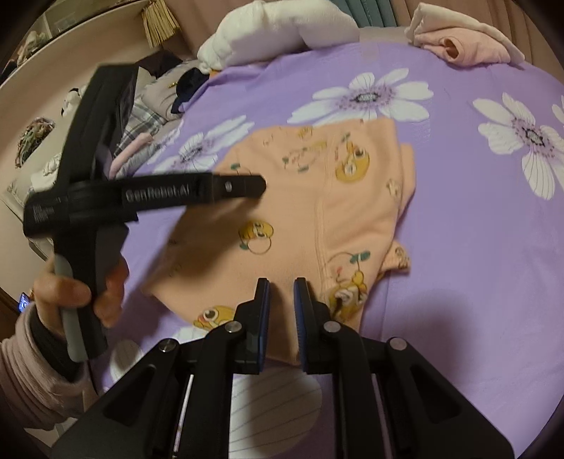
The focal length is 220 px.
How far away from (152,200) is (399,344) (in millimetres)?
123

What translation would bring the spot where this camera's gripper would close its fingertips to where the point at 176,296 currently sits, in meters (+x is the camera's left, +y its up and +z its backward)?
(0.078, -0.010, -0.008)

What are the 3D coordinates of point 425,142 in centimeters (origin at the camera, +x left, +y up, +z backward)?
(-15.0, 9.3, -17.8)

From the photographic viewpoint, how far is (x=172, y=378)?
0.167 feet

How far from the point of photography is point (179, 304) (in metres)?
0.134

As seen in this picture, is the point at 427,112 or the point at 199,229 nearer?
the point at 199,229

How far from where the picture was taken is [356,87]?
12.57 inches

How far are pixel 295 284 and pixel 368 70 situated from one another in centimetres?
46.0

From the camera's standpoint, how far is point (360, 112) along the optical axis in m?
0.259

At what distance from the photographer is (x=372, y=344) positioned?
0.071 m

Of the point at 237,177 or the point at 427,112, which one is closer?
the point at 237,177

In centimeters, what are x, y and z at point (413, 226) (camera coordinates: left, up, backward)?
(-9.0, 0.3, -13.1)

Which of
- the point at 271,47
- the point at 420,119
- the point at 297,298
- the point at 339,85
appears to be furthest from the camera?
the point at 271,47

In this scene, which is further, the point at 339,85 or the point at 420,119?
the point at 339,85

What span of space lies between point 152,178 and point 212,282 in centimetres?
7.6

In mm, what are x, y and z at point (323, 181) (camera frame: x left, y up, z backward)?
(-30, 36, -154)

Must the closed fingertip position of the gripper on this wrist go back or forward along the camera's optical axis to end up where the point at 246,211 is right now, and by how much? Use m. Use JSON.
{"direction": "forward", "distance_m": 0.025}

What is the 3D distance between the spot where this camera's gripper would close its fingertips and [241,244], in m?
0.040

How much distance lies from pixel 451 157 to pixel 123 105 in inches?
10.76

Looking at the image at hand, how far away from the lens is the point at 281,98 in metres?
0.395

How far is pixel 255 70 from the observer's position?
47.0 centimetres

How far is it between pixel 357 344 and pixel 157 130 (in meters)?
1.053

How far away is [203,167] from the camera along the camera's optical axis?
1.013 feet

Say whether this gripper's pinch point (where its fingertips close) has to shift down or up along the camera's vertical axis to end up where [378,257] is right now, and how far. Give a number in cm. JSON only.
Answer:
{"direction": "up", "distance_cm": 2.3}

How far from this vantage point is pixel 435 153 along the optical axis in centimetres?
16.3

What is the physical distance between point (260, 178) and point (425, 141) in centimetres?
17.8

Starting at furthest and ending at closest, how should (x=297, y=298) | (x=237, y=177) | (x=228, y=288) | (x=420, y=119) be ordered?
1. (x=420, y=119)
2. (x=237, y=177)
3. (x=228, y=288)
4. (x=297, y=298)
